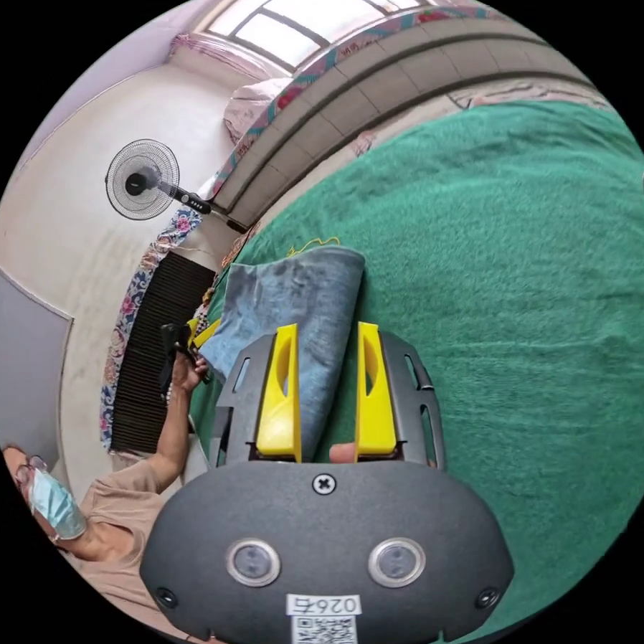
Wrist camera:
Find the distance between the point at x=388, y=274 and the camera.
Roughly 28.2 cm.
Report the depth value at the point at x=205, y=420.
Roughly 67.8 cm.
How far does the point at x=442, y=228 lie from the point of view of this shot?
Roughly 23.4 cm.
